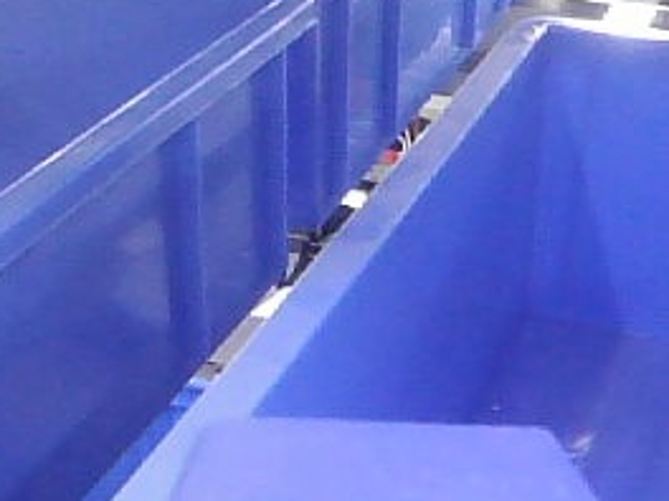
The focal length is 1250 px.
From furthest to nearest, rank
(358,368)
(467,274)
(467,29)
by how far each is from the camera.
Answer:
(467,29) → (467,274) → (358,368)

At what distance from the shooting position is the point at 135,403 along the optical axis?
22.72 inches

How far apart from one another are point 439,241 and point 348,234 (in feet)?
0.247

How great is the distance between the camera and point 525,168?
62.4cm

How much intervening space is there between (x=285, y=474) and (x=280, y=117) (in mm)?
555

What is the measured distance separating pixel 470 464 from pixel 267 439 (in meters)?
0.018

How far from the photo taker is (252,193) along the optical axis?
653 mm

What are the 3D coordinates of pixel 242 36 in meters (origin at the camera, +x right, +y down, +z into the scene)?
(-0.043, -0.101, 0.609)

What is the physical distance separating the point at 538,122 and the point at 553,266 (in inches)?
3.38

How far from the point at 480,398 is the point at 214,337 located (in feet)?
0.456

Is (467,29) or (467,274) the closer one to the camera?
(467,274)

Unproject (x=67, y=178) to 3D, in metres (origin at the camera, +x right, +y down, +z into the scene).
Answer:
(-0.100, -0.027, 0.479)

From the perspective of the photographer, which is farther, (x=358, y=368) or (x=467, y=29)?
(x=467, y=29)

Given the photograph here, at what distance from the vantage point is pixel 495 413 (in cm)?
61.8

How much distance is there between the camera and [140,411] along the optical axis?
23.00 inches

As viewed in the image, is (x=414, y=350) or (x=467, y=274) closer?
(x=414, y=350)

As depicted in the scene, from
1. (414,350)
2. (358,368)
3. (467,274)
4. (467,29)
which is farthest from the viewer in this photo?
(467,29)

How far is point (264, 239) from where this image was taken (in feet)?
2.228

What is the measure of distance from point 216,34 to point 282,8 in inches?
2.87

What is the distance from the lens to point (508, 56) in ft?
1.927

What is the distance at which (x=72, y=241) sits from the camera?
0.494m

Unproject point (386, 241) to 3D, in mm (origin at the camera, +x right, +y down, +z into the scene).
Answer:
(18, -3, 441)

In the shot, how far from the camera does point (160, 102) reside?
0.544 meters
